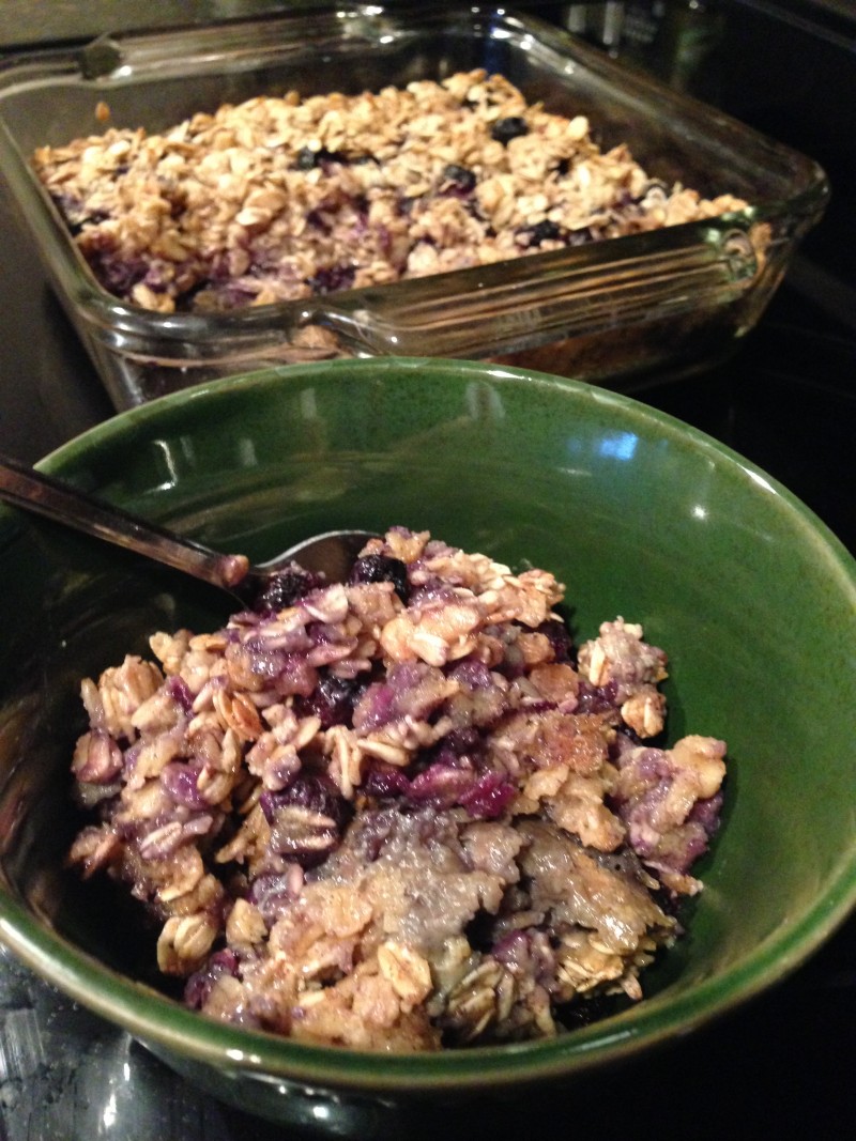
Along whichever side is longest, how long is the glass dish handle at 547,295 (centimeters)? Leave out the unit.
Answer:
14.0
